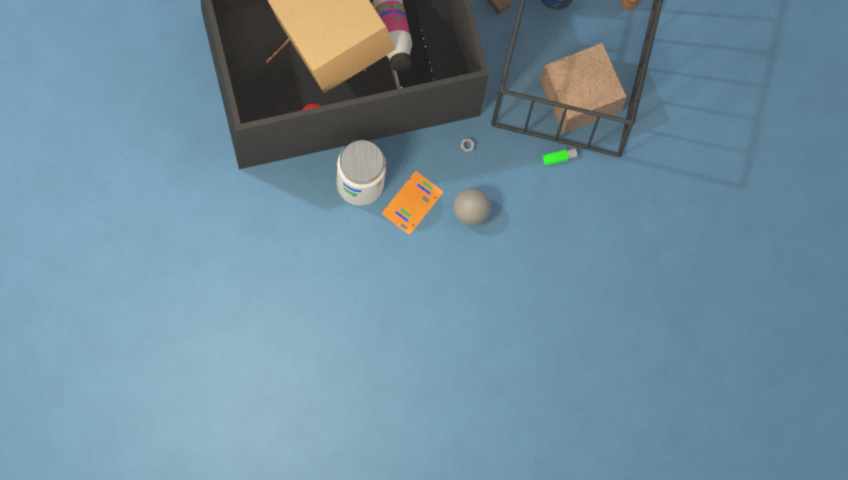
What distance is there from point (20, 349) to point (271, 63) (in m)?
0.585

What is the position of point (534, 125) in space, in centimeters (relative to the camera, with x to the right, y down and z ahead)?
(17.0, -17.6, 473.4)

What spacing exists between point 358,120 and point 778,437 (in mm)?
792

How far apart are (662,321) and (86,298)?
2.862 feet

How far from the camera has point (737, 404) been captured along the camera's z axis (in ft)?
15.233

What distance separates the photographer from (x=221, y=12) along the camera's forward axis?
475.2cm

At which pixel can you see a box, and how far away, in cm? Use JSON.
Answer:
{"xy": [583, 86], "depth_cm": 466.6}

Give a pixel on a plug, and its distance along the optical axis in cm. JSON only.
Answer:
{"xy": [559, 156], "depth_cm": 471.1}

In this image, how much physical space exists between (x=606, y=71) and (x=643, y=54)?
67 millimetres

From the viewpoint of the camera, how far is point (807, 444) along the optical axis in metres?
4.633

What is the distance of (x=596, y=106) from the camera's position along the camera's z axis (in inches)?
183.43

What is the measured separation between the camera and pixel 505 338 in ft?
15.262

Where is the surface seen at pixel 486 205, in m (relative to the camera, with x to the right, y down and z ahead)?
(0.095, -0.052, 4.651)

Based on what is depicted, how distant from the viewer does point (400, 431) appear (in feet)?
15.127

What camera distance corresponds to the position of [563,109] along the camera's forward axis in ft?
15.285

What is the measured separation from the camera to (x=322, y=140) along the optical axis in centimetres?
465.0
